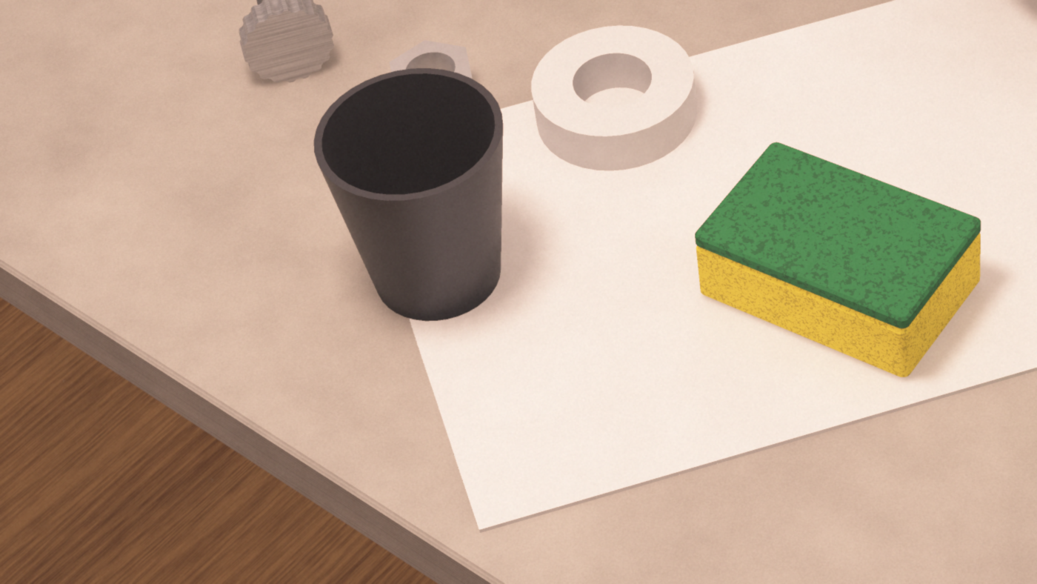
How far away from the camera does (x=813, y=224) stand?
91.9 centimetres

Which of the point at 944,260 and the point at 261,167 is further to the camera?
the point at 261,167

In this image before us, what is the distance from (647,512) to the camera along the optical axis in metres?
0.882

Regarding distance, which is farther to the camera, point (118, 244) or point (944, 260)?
point (118, 244)

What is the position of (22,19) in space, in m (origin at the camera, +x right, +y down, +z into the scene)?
(-0.220, -0.121, 1.112)

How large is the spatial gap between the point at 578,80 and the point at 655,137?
47mm

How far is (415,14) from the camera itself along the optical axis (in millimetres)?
1082

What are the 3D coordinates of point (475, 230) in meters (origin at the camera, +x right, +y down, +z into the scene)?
(-0.016, -0.022, 0.922)

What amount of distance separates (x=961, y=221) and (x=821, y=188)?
5.4 cm

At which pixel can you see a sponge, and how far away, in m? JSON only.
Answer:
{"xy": [839, 258], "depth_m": 0.906}

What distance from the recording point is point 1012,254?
942 millimetres

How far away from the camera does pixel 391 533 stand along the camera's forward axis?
2.968 ft

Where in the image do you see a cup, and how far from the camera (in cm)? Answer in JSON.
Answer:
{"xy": [412, 153], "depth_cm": 96.1}

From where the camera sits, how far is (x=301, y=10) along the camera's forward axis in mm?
1036

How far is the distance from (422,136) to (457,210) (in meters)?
0.061

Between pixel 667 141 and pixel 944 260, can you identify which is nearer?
pixel 944 260

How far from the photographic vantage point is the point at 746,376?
3.007ft

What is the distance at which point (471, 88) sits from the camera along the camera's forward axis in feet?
3.053

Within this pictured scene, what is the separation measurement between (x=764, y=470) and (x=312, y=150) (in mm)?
254
